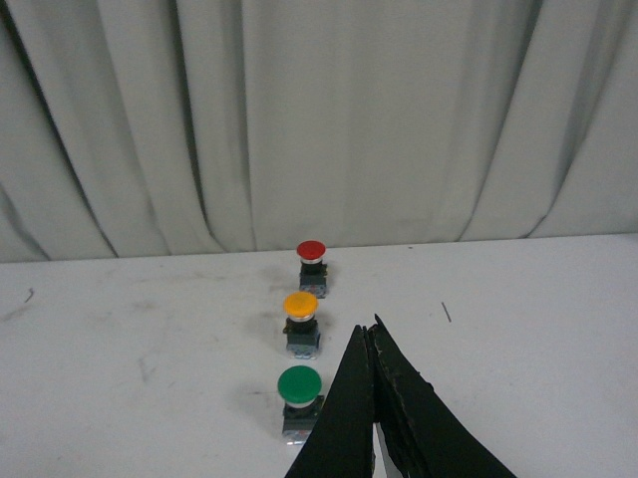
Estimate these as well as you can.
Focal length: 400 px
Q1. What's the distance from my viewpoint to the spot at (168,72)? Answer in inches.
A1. 18.1 in.

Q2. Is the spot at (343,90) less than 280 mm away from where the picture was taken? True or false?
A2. False.

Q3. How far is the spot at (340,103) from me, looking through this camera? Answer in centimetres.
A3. 49.4 cm.

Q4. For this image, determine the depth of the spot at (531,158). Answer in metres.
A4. 0.544 m.

